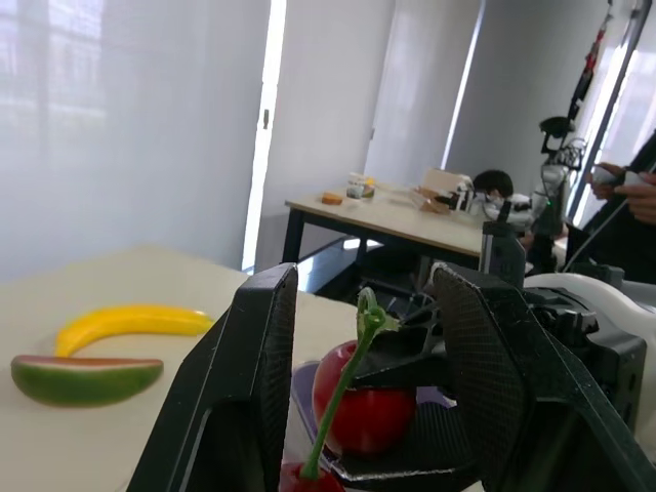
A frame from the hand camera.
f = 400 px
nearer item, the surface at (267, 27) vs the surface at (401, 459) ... the surface at (401, 459)
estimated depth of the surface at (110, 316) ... 48.9 cm
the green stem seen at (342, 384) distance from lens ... 9.9 cm
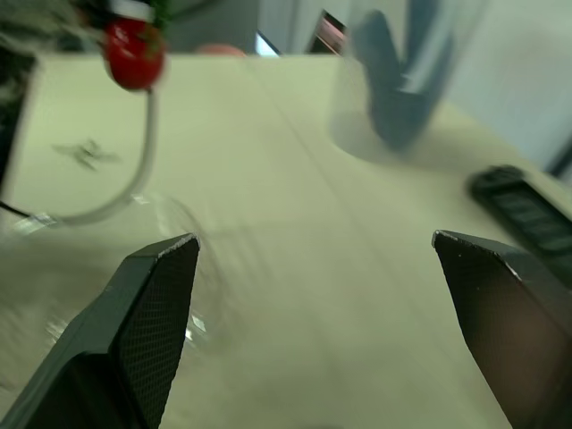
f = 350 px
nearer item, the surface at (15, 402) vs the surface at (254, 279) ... the surface at (15, 402)
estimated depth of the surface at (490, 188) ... 47.9 cm
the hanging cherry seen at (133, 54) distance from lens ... 15.5 cm
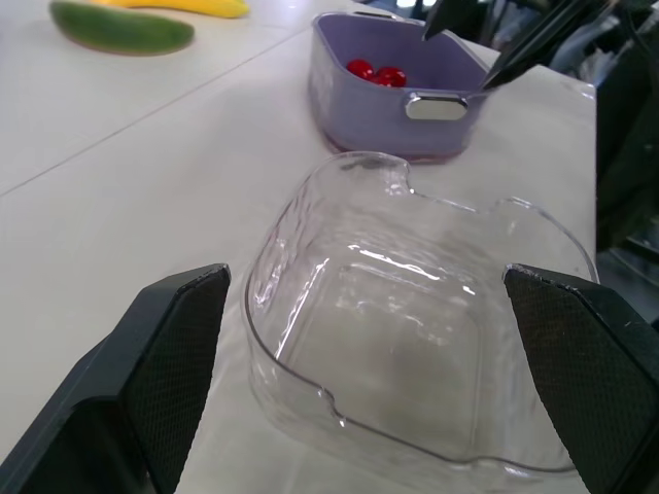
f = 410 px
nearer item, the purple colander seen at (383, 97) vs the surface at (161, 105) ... the purple colander seen at (383, 97)
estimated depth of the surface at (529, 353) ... 9.1 cm
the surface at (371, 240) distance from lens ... 28.9 cm
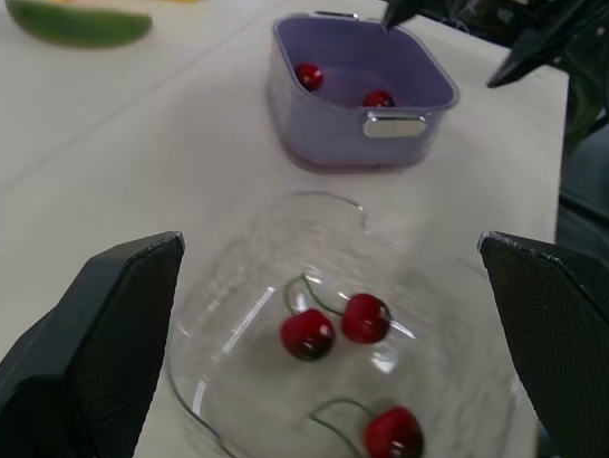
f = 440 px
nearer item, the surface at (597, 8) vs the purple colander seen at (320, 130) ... the surface at (597, 8)
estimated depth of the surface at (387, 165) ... 39.3 cm
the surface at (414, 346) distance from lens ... 29.1 cm
